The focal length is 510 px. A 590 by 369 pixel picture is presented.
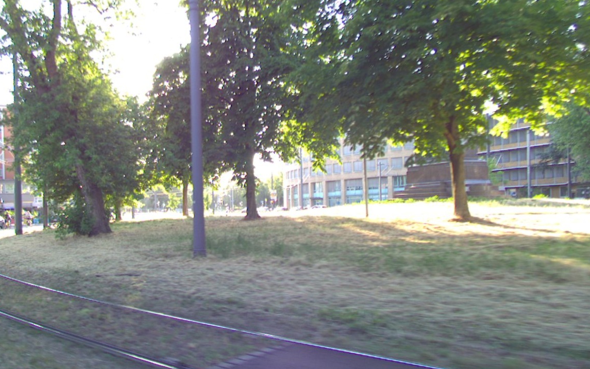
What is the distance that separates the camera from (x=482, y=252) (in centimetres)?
1009

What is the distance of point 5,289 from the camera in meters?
9.36

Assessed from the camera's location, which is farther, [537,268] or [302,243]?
[302,243]

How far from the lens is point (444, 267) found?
28.9 feet

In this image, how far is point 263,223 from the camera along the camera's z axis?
23.5 meters

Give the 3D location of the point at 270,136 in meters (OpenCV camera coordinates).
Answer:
(-1.14, -2.07, 23.19)

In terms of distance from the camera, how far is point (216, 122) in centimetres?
2324

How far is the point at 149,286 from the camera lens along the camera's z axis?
29.3 ft

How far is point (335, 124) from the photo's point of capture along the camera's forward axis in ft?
60.0

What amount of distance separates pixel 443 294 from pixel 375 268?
80.6 inches

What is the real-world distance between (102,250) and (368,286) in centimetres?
983

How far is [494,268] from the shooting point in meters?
8.48

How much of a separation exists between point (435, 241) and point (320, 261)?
4413 mm

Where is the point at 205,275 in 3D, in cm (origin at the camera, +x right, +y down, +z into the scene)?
(-164, 163, 929)

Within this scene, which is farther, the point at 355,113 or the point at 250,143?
the point at 250,143

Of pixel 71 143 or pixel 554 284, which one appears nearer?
pixel 554 284

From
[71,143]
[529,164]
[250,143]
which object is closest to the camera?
[71,143]

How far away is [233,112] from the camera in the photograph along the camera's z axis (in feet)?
75.8

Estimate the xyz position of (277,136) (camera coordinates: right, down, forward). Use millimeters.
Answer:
(-852, -2106, 23659)

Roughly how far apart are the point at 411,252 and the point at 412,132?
16.1 feet

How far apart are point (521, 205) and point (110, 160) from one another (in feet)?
70.8

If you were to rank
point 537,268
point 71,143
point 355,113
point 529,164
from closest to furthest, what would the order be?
point 537,268, point 355,113, point 71,143, point 529,164

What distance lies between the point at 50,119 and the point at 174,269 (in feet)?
31.7
